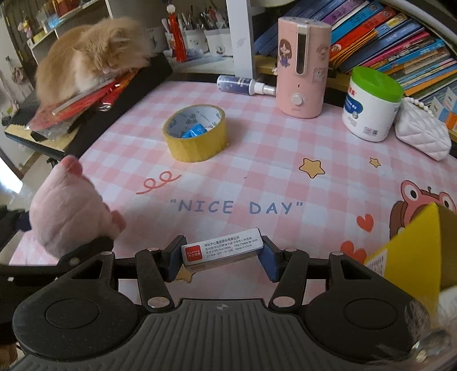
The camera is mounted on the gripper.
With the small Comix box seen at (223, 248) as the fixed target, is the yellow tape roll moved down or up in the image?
down
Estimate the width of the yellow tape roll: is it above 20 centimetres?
no
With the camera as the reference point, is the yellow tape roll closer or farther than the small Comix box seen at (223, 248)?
farther
